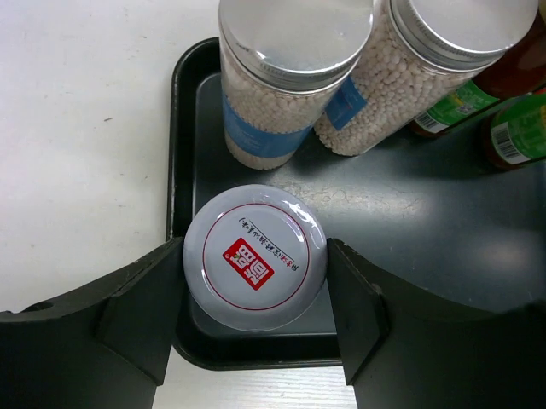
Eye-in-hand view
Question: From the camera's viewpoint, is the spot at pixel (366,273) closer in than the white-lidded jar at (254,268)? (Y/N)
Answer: Y.

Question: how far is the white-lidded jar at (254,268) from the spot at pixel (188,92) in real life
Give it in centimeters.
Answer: About 17.3 cm.

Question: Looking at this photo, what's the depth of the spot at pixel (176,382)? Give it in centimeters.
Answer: About 24.1 cm.

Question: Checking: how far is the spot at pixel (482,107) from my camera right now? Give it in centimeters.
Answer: About 21.7 cm.

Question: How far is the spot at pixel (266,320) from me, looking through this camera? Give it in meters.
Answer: About 0.136 m.

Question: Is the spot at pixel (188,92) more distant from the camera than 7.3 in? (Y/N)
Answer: Y.

